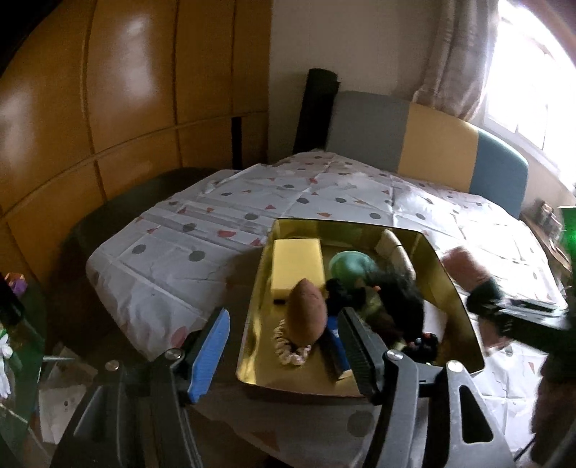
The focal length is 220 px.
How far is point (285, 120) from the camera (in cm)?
128.7
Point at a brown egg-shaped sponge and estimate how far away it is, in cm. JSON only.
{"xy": [307, 311], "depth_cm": 21.3}
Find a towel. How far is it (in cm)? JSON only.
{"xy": [464, 266], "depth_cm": 15.5}
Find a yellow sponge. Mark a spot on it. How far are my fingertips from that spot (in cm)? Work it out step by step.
Where the fingertips would meet: pixel (282, 309), depth ~ 13.1 cm
Yellow sponge: pixel (296, 265), depth ~ 29.9 cm
Ahead = object depth - fingertip depth = 29.9 - 13.1 = 16.8 cm
Right of the fingertips ~ 1.9 cm
Down from the fingertips ~ -1.6 cm
Distance = sqrt(ahead**2 + right**2 + down**2) = sqrt(16.8**2 + 1.9**2 + (-1.6)**2) = 17.0 cm
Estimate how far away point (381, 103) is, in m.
0.802
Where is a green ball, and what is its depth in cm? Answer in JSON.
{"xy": [350, 265], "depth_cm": 29.2}
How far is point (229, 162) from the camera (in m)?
1.142
